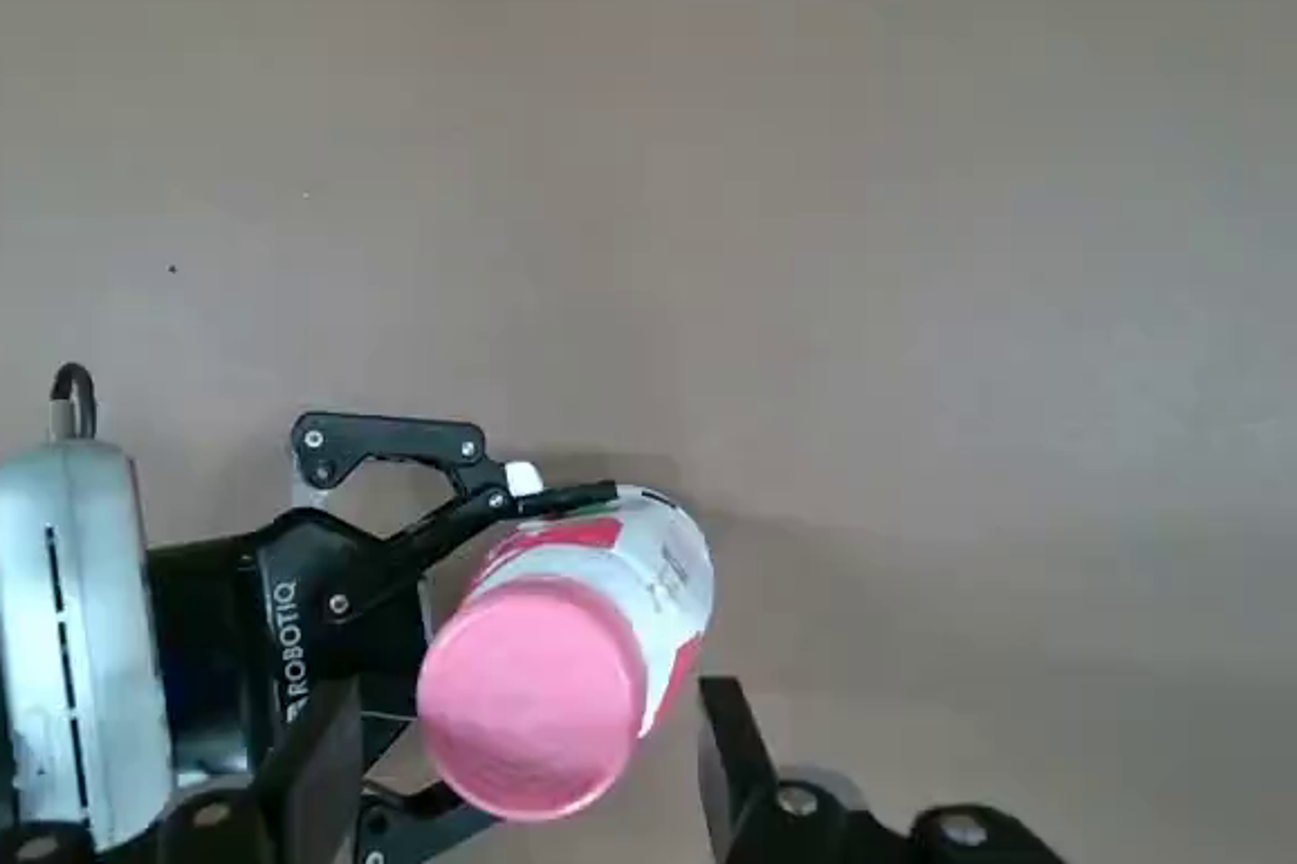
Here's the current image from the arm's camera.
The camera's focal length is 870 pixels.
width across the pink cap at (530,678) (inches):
1.6
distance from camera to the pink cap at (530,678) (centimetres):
15.2
